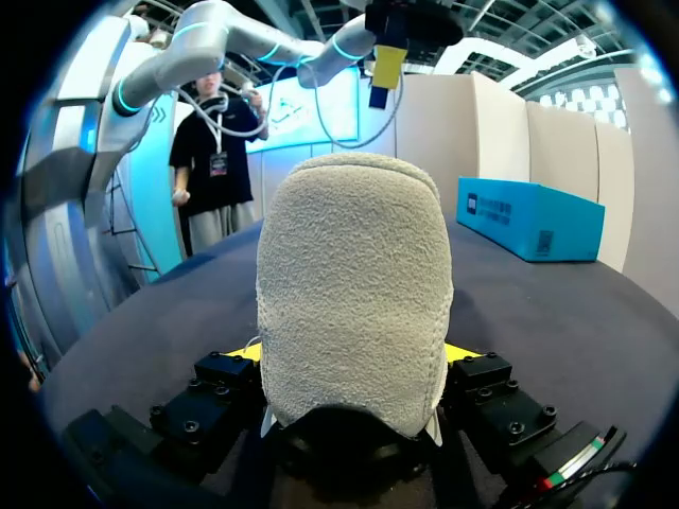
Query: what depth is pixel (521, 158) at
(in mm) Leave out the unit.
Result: 1431
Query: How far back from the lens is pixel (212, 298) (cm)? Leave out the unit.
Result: 22.2
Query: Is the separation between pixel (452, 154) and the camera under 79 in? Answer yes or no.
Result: Yes.
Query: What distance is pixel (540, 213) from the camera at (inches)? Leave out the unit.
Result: 11.1
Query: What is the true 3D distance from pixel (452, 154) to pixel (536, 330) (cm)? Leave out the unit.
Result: 169.3
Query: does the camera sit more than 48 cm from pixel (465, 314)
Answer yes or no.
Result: No.
